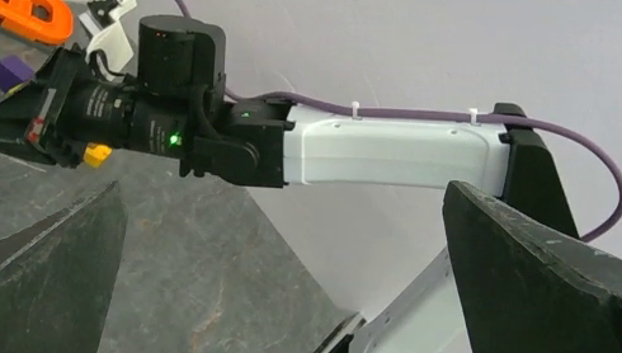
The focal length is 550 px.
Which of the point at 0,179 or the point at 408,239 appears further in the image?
the point at 408,239

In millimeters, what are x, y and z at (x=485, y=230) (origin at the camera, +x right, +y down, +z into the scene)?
(38, 11, 121)

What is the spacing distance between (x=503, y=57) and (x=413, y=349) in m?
0.441

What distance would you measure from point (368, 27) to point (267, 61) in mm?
187

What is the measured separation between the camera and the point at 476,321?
12.8cm

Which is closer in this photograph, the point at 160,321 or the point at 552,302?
the point at 552,302

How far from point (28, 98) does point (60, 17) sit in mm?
412

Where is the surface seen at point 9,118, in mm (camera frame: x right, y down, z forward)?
(-257, -49, 455)

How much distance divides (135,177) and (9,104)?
11.67 inches

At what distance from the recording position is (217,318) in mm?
693

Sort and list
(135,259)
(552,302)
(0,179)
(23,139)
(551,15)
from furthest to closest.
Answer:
(551,15)
(135,259)
(0,179)
(23,139)
(552,302)

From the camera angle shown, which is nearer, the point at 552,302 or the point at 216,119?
the point at 552,302

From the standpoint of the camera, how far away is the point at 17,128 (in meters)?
0.453

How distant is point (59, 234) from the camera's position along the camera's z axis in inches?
4.16

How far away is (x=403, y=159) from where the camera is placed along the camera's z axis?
17.53 inches

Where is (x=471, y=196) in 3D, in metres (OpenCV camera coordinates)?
(0.038, 0.004, 0.132)

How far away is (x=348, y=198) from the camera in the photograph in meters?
0.899

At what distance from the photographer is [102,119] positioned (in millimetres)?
454

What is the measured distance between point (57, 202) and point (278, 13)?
0.475 metres

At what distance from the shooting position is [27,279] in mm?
93

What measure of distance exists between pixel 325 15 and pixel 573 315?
831mm

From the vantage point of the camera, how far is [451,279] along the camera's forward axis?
0.499 m

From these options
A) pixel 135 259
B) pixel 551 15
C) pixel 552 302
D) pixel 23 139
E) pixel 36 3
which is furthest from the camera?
pixel 36 3
